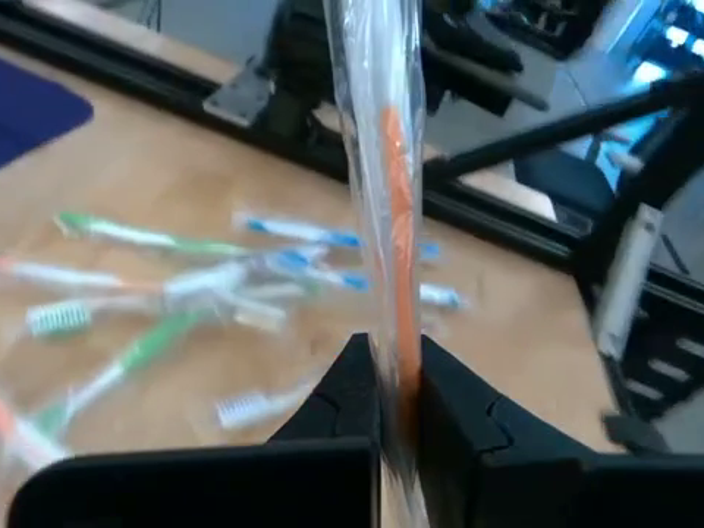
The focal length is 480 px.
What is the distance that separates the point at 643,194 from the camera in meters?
0.45

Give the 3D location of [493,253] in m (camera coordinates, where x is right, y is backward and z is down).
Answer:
(0.150, -0.506, -0.012)

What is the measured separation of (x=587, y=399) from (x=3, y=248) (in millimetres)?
444

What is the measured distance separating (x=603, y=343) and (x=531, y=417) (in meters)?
0.43

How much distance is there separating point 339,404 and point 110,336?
0.26 m

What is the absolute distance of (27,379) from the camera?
24.8cm

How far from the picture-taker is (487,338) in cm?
40.2

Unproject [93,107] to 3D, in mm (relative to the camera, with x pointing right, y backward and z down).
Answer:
(-246, -446, -148)

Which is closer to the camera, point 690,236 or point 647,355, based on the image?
point 647,355

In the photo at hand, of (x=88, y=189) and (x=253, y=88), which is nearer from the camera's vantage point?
(x=88, y=189)

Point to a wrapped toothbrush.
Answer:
(386, 191)

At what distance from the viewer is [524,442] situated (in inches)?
2.37

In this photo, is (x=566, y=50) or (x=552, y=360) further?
(x=552, y=360)

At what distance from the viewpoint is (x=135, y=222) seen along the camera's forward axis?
14.12 inches

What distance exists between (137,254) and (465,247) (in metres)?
0.31

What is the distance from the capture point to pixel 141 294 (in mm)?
312

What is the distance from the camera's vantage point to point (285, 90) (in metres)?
0.48

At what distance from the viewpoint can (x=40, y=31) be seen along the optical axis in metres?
0.49
